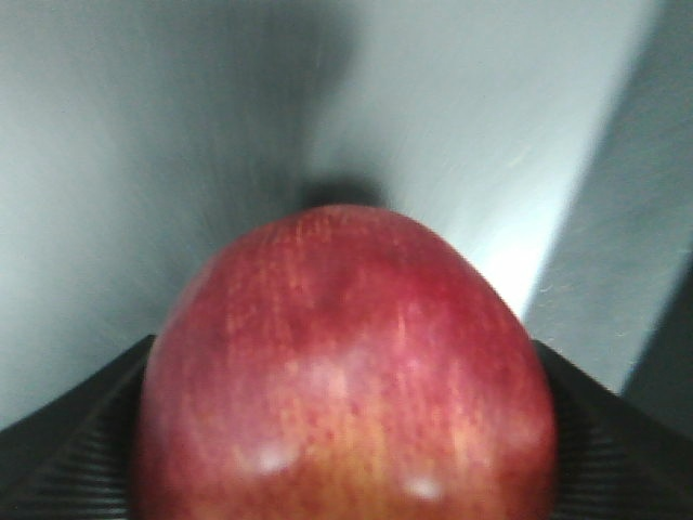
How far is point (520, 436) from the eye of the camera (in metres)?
0.092

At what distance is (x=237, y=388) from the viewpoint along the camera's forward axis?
0.076 m

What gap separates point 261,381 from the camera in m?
0.075

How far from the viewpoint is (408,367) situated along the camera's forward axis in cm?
7.7

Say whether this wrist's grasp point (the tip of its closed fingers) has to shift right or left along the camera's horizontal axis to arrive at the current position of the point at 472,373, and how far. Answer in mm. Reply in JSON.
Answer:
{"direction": "right", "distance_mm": 18}

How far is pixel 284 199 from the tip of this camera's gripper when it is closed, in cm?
5.3

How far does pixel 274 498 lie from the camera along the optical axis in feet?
0.236

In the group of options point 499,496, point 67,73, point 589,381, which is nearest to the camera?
point 499,496

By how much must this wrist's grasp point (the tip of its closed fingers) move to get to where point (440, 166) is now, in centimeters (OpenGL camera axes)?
(2.5, 5.1, -2.9)

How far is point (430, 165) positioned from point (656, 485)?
9.7 centimetres

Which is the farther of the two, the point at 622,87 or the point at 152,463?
the point at 622,87

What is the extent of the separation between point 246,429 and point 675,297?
15.4 centimetres

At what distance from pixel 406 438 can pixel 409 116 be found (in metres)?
0.091

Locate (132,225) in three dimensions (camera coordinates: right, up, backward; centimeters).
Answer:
(-6.0, 0.4, -14.7)

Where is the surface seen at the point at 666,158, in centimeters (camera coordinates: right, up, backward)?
(9.0, 2.3, -15.6)

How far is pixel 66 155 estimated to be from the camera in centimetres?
13.8

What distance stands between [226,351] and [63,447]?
2.4cm

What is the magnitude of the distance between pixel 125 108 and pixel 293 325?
0.282 ft

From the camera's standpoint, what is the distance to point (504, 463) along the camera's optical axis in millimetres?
88

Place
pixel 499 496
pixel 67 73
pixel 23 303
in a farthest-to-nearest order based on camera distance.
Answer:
pixel 23 303, pixel 67 73, pixel 499 496

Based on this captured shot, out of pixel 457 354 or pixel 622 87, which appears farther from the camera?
pixel 622 87

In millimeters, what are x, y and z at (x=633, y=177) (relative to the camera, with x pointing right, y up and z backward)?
(81, 18, -157)

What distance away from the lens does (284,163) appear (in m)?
0.144

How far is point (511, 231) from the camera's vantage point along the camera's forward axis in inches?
6.30

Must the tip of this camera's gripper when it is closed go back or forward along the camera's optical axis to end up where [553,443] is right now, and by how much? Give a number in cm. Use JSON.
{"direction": "back", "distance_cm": 2.6}

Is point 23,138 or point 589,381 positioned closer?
point 589,381
